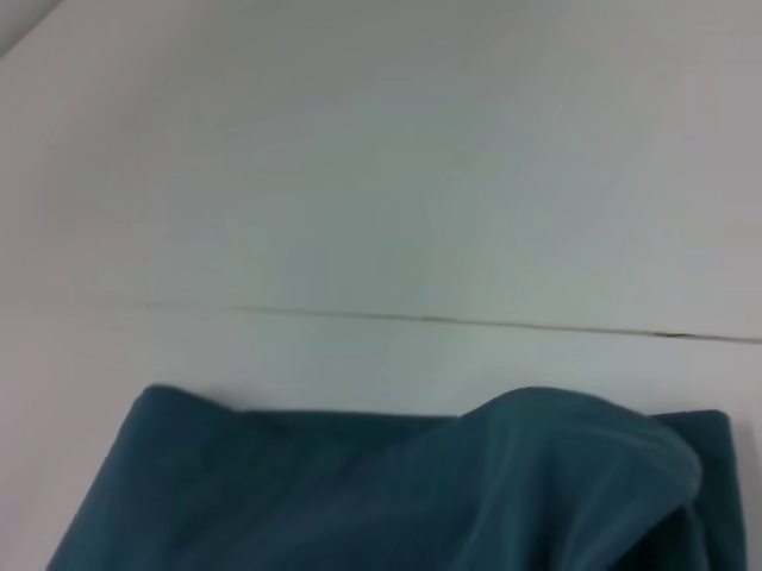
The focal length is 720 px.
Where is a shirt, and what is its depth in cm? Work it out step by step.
Location: (393, 500)
Edges: (97, 478), (737, 478)
Span in the image = 737 - 97 = 640 px
Real span ≈ 24.4 cm
Distance from the camera = focal length * real span / span in the image = 720 * 24.4 / 640 = 27.4 cm
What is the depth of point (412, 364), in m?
0.340
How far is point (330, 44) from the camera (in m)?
0.598
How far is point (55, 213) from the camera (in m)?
0.530
